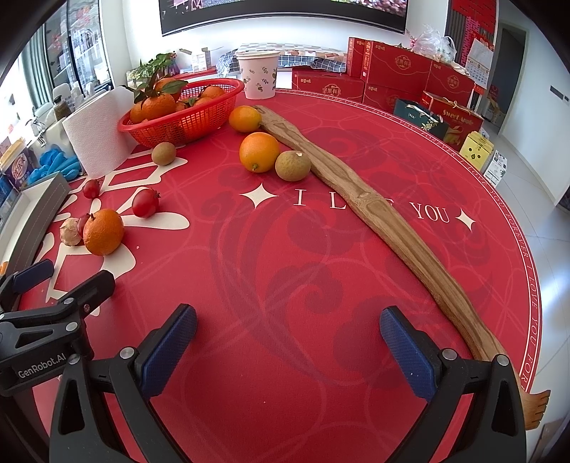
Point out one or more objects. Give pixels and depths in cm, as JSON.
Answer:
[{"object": "long curved wooden stick", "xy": [370, 206], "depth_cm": 14.9}, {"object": "smooth orange", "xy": [259, 152], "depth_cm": 16.0}, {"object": "greenish-brown round fruit", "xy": [292, 166], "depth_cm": 15.8}]

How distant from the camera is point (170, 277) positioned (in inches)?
4.90

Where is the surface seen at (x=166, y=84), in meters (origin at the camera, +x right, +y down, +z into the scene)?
(-0.146, -0.193, 0.184)

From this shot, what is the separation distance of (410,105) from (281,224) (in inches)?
50.78

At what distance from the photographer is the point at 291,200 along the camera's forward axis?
163 mm

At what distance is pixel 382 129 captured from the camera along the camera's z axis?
0.249m

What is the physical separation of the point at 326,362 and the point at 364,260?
67 mm

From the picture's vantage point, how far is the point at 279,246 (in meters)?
0.138

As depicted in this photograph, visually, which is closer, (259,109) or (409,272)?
(409,272)

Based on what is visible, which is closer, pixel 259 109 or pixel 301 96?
pixel 259 109

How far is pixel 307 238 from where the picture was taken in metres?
0.142

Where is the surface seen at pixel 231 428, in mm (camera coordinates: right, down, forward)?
(-27, 91, 77)

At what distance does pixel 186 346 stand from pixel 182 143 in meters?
0.215

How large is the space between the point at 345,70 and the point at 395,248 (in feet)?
4.968

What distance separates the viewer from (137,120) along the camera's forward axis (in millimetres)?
200

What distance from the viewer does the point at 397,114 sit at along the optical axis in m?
0.944

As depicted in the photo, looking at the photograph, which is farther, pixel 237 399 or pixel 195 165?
pixel 195 165

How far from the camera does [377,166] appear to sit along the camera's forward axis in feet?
0.634
